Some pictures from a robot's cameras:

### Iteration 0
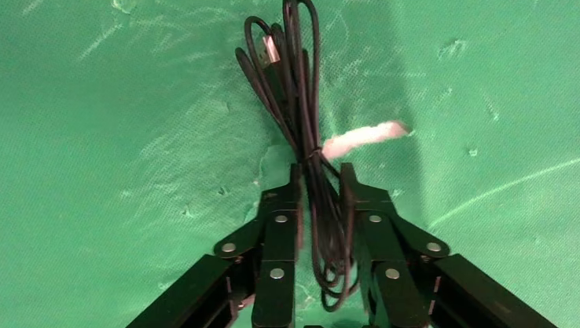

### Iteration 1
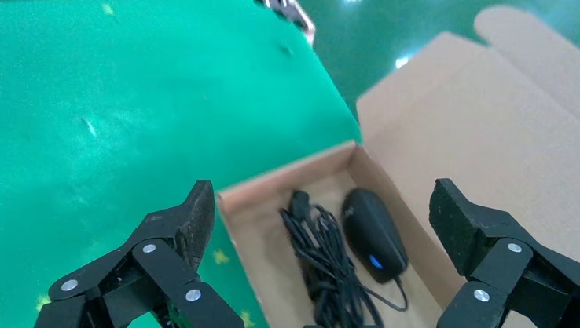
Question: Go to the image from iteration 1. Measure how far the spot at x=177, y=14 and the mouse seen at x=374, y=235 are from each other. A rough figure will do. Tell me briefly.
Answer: Looks like 469mm.

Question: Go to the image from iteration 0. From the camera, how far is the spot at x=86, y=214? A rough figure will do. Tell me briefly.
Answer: The spot at x=86, y=214 sits about 158mm away.

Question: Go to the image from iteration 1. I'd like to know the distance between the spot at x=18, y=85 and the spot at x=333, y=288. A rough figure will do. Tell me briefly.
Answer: The distance is about 458mm.

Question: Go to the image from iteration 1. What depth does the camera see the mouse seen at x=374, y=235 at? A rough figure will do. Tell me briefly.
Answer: Roughly 349mm.

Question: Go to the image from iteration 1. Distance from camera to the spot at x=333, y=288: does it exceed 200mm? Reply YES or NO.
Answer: YES

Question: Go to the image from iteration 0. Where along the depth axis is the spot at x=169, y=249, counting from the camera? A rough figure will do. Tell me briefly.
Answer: It's 163mm away.

